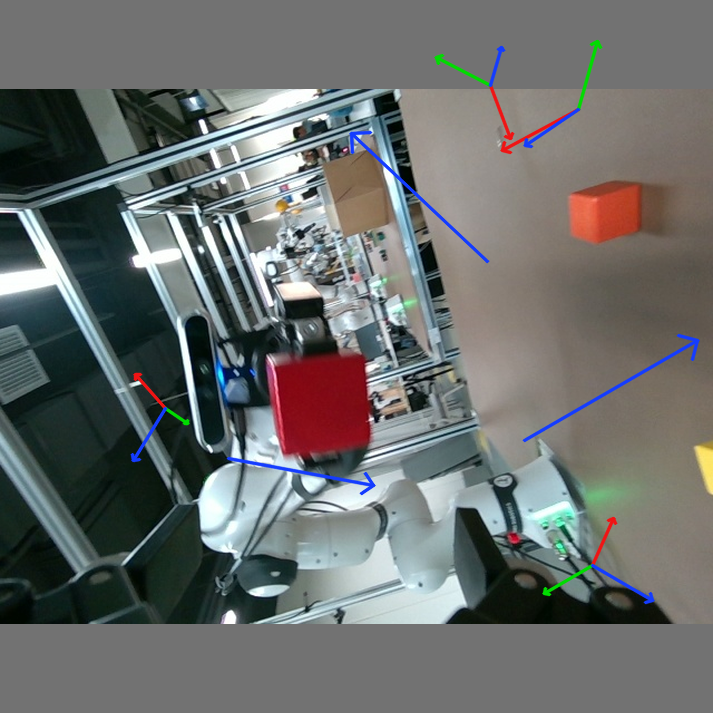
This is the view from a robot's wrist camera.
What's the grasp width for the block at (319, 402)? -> 5.3 centimetres
